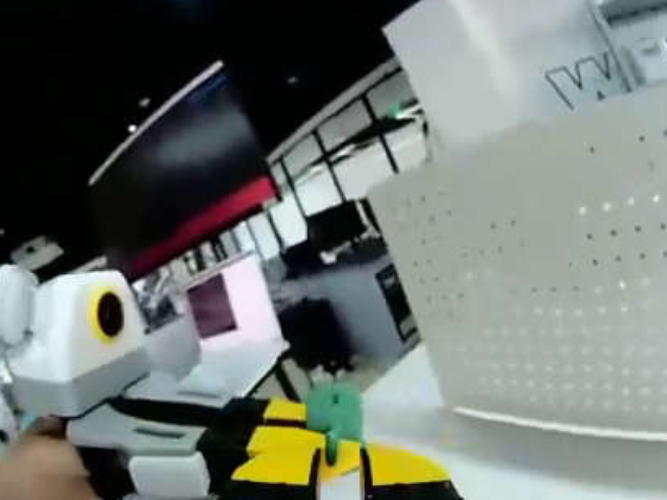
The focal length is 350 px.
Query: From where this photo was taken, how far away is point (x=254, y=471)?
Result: 8.1 cm
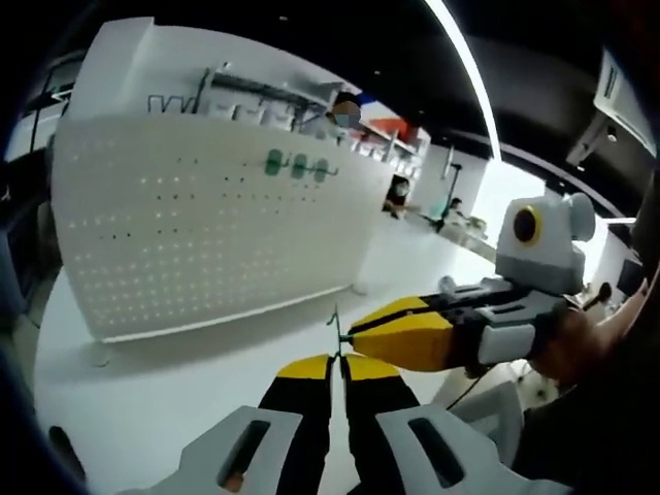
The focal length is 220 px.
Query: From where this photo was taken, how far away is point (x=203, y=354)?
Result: 30.6 cm
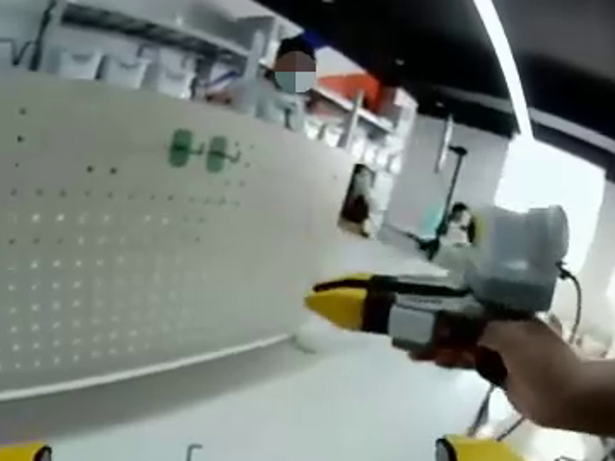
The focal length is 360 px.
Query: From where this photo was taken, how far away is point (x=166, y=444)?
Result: 33.7 cm
